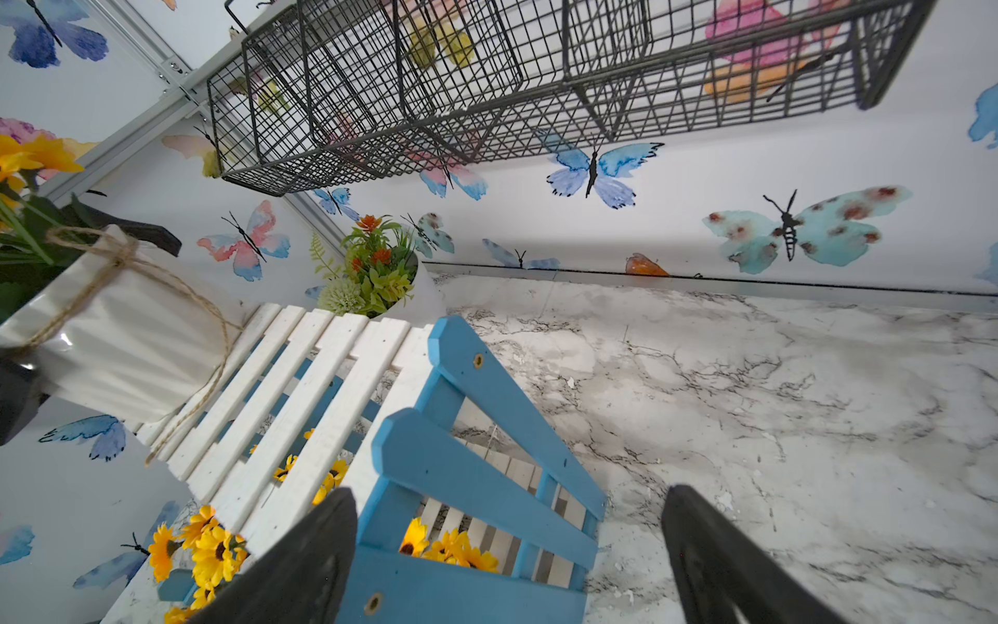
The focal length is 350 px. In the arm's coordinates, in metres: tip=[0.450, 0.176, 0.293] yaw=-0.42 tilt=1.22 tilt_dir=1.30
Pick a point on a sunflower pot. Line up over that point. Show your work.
Sunflower pot: pixel (126, 360)
Where the gripper would land: (636, 602)
Offset right in the picture ≈ -0.215 m
Offset up in the picture ≈ 0.081 m
Picture right, in the arm's axes = (cos(yaw), sin(yaw)) = (cos(-0.42), sin(-0.42)) = (0.913, -0.408)
Picture up, in the arm's axes = (-sin(yaw), cos(yaw)) = (0.408, 0.913)
Move = offset right · picture right + offset up · picture up = -0.215 · (0.913, -0.408) + 0.081 · (0.408, 0.913) = (-0.163, 0.162) m
Target = tip + move = (0.450, 0.176) + (-0.163, 0.162) = (0.287, 0.338) m
Distance to move = √((-0.163)² + 0.162²) = 0.230 m
Already lined up (within 0.02 m)? 0.230 ≥ 0.02, so no
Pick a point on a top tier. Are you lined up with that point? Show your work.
Top tier: pixel (438, 63)
Where the gripper would land: (636, 602)
Offset right in the picture ≈ -0.071 m
Offset up in the picture ≈ 0.412 m
Picture right, in the arm's axes = (cos(yaw), sin(yaw)) = (cos(-0.42), sin(-0.42)) = (0.913, -0.408)
Picture up, in the arm's axes = (-sin(yaw), cos(yaw)) = (0.408, 0.913)
Move = offset right · picture right + offset up · picture up = -0.071 · (0.913, -0.408) + 0.412 · (0.408, 0.913) = (0.103, 0.405) m
Target = tip + move = (0.450, 0.176) + (0.103, 0.405) = (0.553, 0.581) m
Distance to move = √(0.103² + 0.405²) = 0.418 m
Lined up (within 0.02 m)? 0.418 ≥ 0.02, so no
